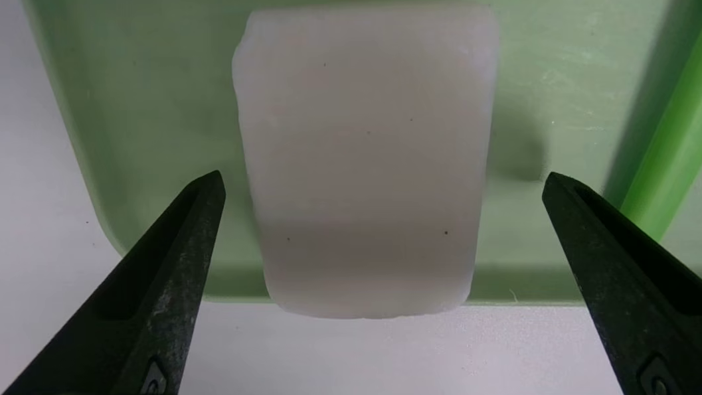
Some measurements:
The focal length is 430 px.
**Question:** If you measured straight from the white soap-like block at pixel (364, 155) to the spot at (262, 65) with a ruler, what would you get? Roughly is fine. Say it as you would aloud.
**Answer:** three centimetres

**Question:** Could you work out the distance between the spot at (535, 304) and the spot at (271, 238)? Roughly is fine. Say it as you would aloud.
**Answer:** nine centimetres

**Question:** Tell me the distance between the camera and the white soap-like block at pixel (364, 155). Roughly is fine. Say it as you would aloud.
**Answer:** ten centimetres

